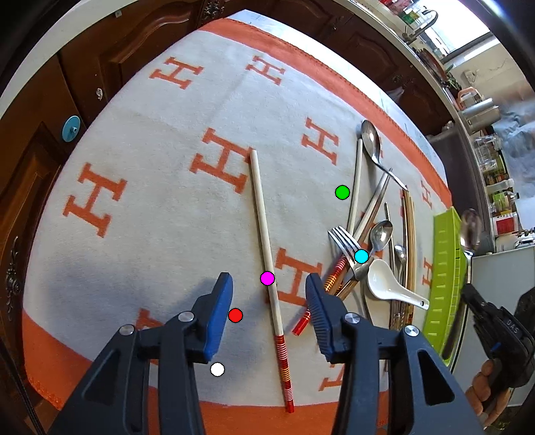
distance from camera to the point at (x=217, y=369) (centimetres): 12.3
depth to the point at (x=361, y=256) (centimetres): 17.2
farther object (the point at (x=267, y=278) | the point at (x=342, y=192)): point at (x=342, y=192)
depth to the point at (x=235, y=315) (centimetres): 13.7
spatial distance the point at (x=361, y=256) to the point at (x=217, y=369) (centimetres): 15.4
